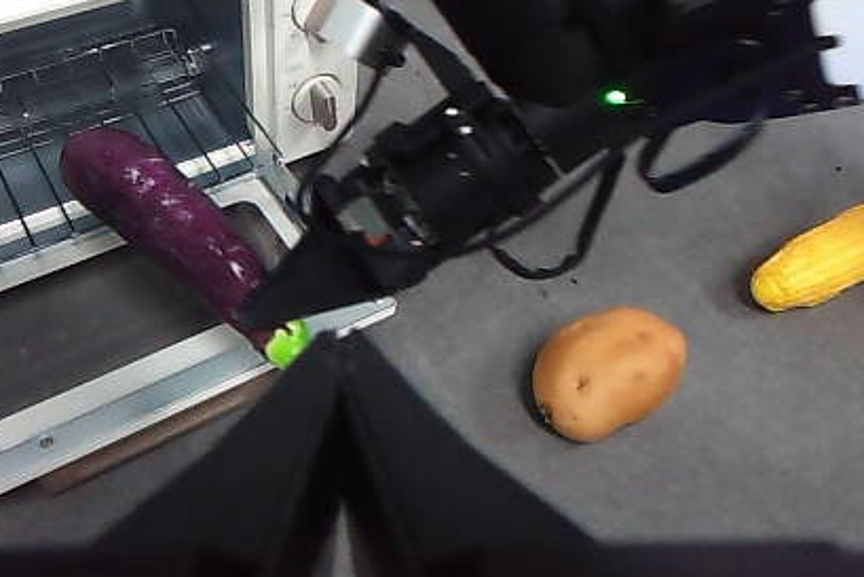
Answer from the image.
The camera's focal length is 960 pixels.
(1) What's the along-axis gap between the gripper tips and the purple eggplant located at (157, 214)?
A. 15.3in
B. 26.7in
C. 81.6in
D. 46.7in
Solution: A. 15.3in
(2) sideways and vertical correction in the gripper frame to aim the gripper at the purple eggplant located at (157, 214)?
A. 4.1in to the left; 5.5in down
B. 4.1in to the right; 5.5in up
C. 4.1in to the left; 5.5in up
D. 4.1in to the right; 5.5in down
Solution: A. 4.1in to the left; 5.5in down
